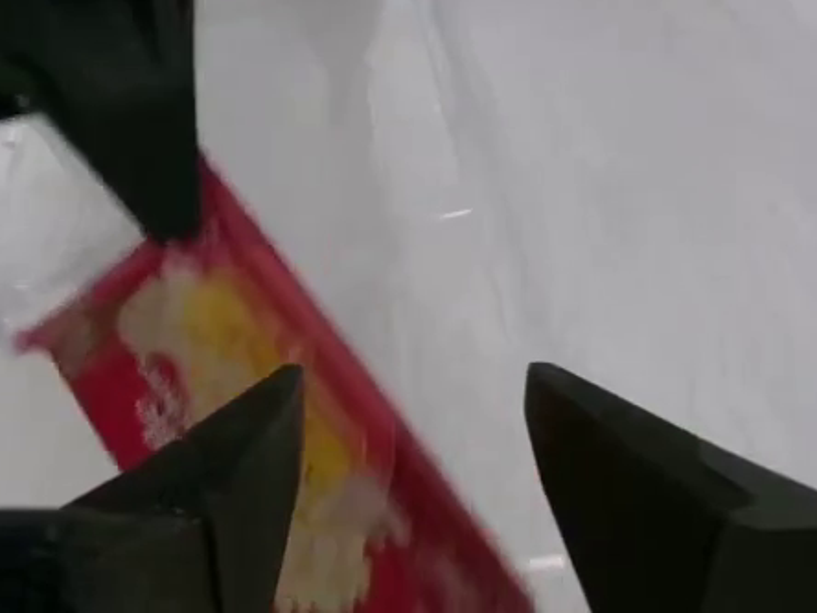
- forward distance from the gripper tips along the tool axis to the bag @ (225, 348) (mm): 48
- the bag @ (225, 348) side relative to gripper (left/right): left
